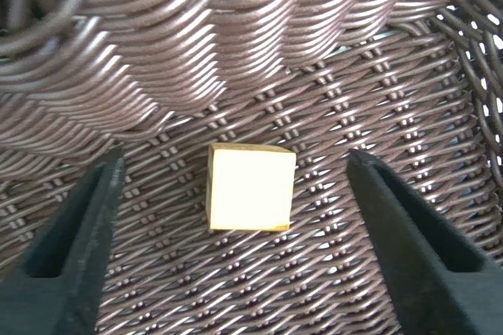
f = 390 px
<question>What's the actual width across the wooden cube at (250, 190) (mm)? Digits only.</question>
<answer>27</answer>
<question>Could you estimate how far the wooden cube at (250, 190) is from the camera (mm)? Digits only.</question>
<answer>123</answer>
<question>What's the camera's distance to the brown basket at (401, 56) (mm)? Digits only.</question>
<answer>143</answer>
